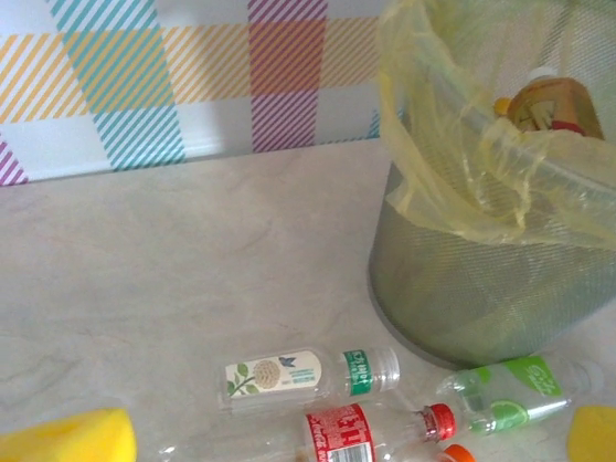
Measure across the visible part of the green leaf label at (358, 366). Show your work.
Actual size: about 3.8 cm
Opposite edges: (356, 351), (362, 393)
Size in the image = sqrt((362 - 356)^2 + (393 - 351)^2) = 42 px
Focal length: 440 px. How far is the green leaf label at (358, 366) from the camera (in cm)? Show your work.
Depth = focal length * actual size / size in the image = 440 * 3.8 / 42 = 39.8 cm
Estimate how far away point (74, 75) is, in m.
0.426
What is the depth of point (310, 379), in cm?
35.8
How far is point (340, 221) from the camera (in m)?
0.534
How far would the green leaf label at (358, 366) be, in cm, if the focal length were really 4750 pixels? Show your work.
Depth = focal length * actual size / size in the image = 4750 * 3.8 / 42 = 429.8 cm
